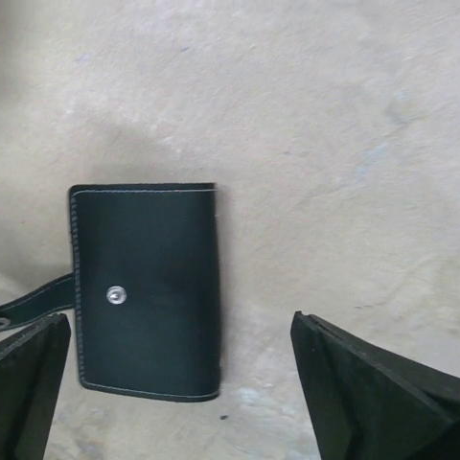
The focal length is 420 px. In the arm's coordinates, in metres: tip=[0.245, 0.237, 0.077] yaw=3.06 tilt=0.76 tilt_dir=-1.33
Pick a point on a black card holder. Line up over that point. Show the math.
Black card holder: at (144, 224)
Spot straight below the gripper: (214, 279)
Error right in the picture ~ -0.031 m
Error up in the picture ~ 0.027 m
Picture right, in the arm's axes = (cos(yaw), sin(yaw)) = (cos(3.06), sin(3.06)) = (-0.997, 0.082)
Picture up, in the arm's axes = (-sin(yaw), cos(yaw)) = (-0.082, -0.997)
Move = error right * picture right + error up * picture up = -0.031 * (-0.997, 0.082) + 0.027 * (-0.082, -0.997) = (0.029, -0.029) m
Target = tip + move = (0.245, 0.237) + (0.029, -0.029) = (0.274, 0.208) m
Distance to move = sqrt(0.029**2 + (-0.029)**2) = 0.041 m
Lined up to begin with (within 0.02 m)? 0.041 >= 0.02, so no
